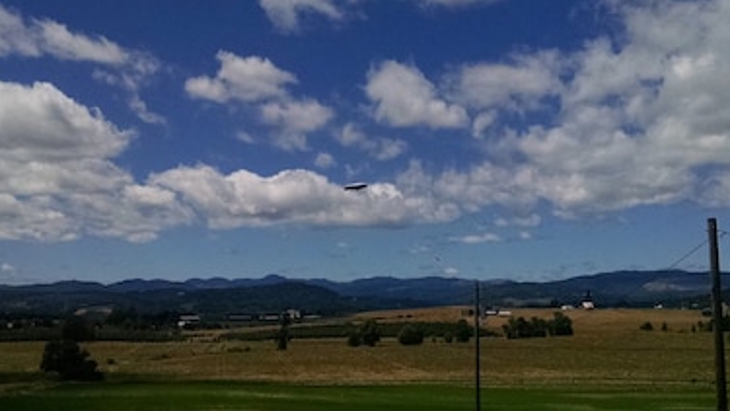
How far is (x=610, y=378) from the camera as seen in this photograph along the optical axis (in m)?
72.1

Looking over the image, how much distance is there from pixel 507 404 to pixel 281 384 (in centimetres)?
2323

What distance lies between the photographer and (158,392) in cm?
6176

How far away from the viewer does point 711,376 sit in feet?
238

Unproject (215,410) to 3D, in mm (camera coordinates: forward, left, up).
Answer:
(49424, 8240, -11240)

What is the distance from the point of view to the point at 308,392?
6350 centimetres

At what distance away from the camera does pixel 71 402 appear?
5475 cm

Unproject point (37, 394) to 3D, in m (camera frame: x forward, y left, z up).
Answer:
(61.43, 22.39, -12.94)

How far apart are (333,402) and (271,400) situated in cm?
407

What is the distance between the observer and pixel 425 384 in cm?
6950

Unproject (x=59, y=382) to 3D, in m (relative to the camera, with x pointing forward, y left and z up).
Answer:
(71.65, 24.40, -14.16)

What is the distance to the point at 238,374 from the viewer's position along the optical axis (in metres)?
78.0

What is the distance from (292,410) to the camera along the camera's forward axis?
49623 millimetres

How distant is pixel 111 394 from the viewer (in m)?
60.0
